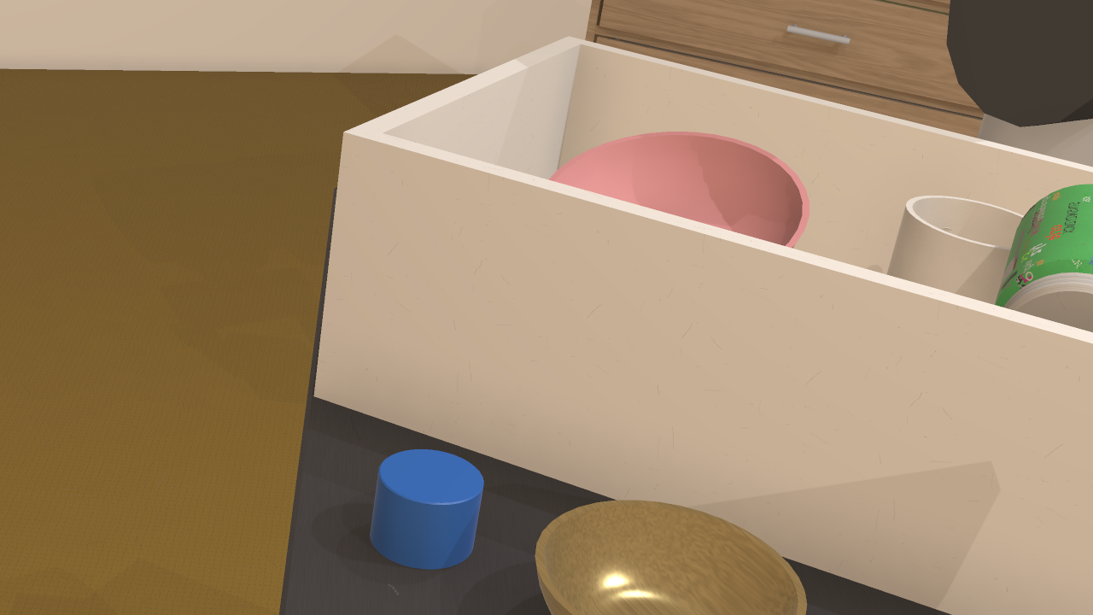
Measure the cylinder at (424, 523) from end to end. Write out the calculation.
True span ≈ 4.5 cm
Edge pixels: (418, 568), (435, 450)
Span in the image = √((435 - 418)² + (568 - 450)²) = 119 px
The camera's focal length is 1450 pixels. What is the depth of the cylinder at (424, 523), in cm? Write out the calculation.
Distance from the camera = focal length · true span / span in the image = 1450 · 4.5 / 119 = 54.8 cm
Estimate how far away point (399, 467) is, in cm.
52.8
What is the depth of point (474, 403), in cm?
59.8
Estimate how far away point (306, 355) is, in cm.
229.5
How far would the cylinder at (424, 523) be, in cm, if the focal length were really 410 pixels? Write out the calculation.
Distance from the camera = focal length · true span / span in the image = 410 · 4.5 / 119 = 15.5 cm
